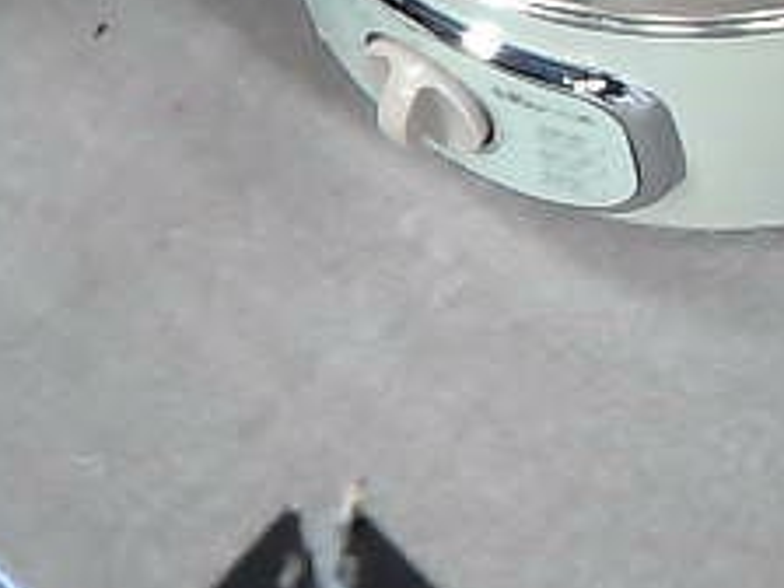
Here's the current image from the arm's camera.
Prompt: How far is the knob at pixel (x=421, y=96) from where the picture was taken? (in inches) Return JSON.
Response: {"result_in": 15.3}

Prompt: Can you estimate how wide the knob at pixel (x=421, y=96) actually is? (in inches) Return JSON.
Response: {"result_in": 1.4}

